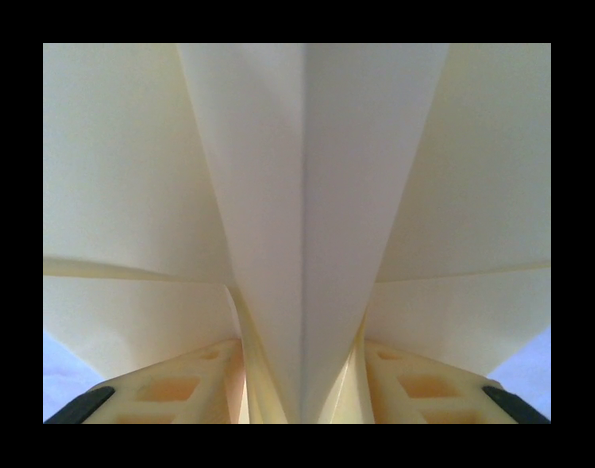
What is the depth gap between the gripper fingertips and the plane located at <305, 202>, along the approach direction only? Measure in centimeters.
Around 0.6 cm
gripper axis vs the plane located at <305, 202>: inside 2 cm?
No
